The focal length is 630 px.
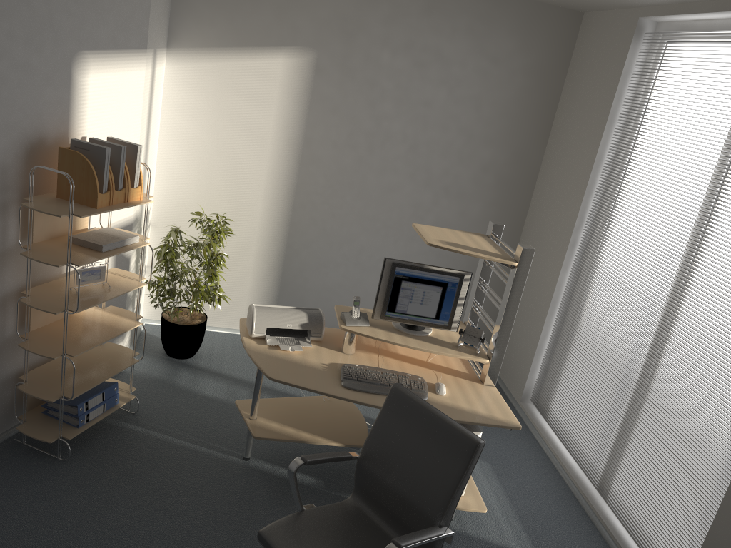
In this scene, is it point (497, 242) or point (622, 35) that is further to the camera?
point (622, 35)

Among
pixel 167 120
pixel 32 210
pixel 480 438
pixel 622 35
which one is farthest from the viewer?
pixel 167 120

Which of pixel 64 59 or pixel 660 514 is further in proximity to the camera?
pixel 660 514

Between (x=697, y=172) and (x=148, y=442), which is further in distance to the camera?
(x=148, y=442)

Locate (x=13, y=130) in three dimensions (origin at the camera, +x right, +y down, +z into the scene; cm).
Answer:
(-167, -68, 301)

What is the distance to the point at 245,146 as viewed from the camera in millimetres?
4797

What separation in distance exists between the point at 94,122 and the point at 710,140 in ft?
11.0

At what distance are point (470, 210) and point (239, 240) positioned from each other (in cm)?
190

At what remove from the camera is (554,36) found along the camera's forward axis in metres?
4.85

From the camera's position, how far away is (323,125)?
483 centimetres

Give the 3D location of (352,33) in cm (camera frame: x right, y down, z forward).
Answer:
(-10, -176, 463)

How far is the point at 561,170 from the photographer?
4.84m

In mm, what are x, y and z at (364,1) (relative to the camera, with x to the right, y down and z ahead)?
(-8, -1970, 4566)

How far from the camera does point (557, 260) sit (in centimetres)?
472

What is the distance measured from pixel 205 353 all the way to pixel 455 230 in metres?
2.23

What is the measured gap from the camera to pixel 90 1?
3.23 m

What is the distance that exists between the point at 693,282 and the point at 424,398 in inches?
61.6

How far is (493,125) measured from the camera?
5.02 meters

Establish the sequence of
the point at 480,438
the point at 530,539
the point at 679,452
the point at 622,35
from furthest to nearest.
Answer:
the point at 622,35 → the point at 530,539 → the point at 679,452 → the point at 480,438

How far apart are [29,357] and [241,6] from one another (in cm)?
272

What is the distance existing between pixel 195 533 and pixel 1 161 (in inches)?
79.3

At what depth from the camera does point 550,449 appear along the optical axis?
4.45 meters

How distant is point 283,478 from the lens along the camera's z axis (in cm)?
364
